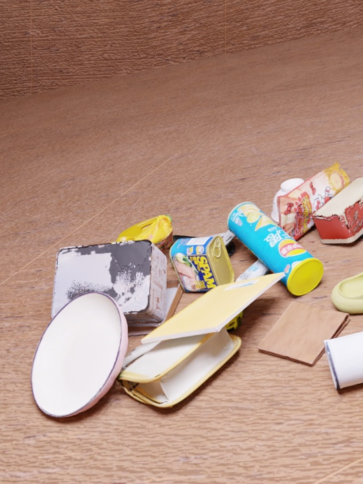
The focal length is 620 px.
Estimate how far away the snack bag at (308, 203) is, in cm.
119.5
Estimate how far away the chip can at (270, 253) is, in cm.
108.1
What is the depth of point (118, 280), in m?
1.002
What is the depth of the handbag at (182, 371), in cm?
92.8
